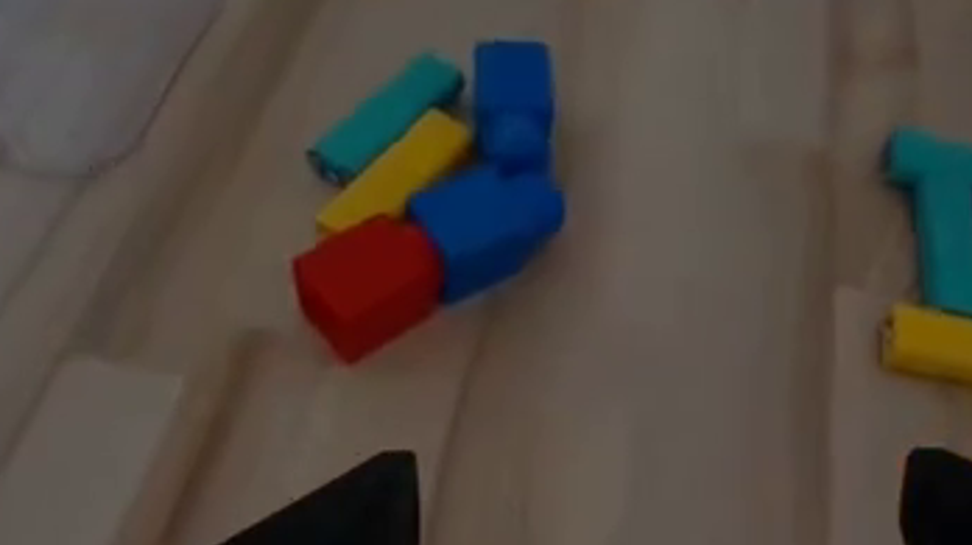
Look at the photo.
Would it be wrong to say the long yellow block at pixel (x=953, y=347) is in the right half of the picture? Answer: no
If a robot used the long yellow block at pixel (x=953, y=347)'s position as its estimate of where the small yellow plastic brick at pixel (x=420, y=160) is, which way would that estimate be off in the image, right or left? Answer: right
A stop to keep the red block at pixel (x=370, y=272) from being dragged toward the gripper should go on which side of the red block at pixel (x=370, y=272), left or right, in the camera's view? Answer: right
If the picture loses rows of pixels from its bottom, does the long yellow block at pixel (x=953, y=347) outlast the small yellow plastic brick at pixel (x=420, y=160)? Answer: no
